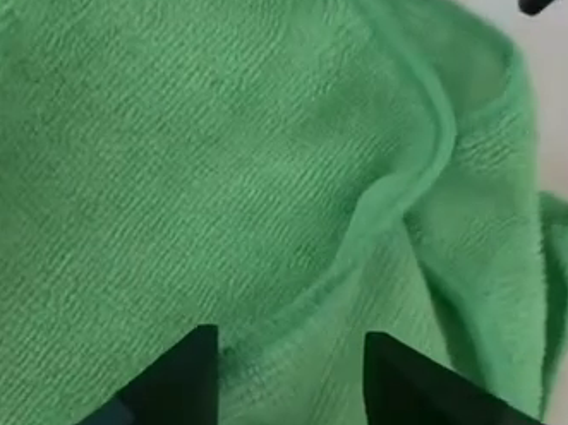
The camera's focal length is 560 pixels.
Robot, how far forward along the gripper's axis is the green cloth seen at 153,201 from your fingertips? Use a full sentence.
Measured along the approach axis, the fingertips are short of the green cloth seen at 153,201 by 26mm.

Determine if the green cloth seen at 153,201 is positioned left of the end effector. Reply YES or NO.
YES.

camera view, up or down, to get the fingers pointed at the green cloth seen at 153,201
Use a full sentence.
In the camera picture, the vertical way to aim at the green cloth seen at 153,201 is up.

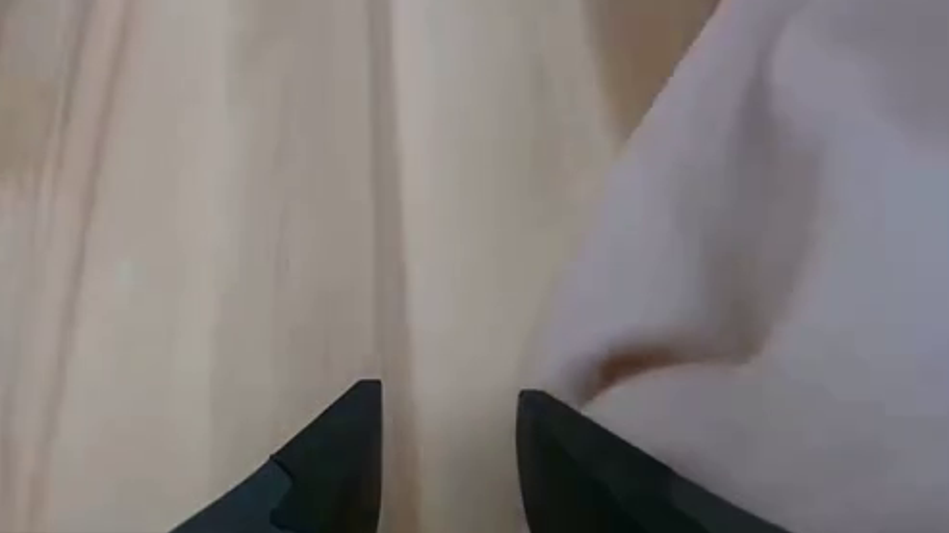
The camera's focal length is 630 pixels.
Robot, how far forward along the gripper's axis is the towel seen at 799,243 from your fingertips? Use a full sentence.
Measured along the approach axis, the fingertips are short of the towel seen at 799,243 by 18mm.

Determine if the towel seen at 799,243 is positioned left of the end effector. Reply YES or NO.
NO.

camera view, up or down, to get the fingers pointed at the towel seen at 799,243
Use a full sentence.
In the camera picture, the vertical way to aim at the towel seen at 799,243 is up.

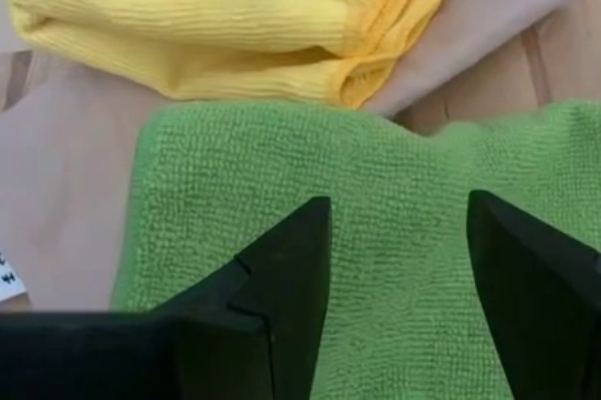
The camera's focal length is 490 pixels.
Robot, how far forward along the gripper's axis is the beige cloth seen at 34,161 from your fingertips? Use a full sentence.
Measured along the approach axis, the fingertips are short of the beige cloth seen at 34,161 by 96mm.

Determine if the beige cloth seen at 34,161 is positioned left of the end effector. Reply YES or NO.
YES.

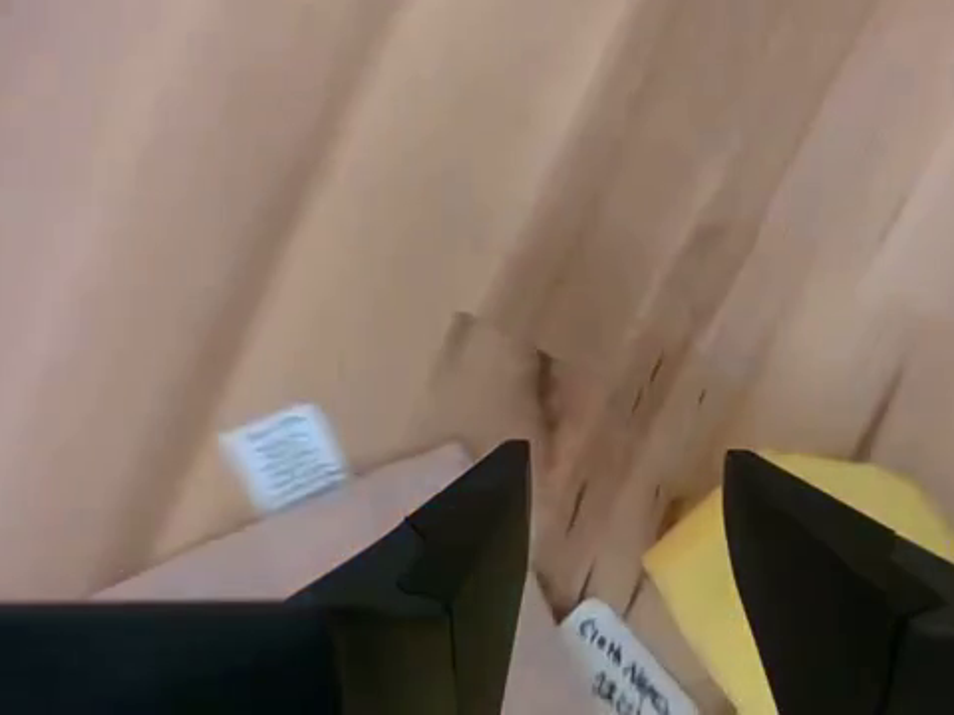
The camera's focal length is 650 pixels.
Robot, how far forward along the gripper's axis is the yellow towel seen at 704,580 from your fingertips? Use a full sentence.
Measured along the approach axis, the fingertips are short of the yellow towel seen at 704,580 by 36mm.

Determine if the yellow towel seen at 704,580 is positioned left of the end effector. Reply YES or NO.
NO.

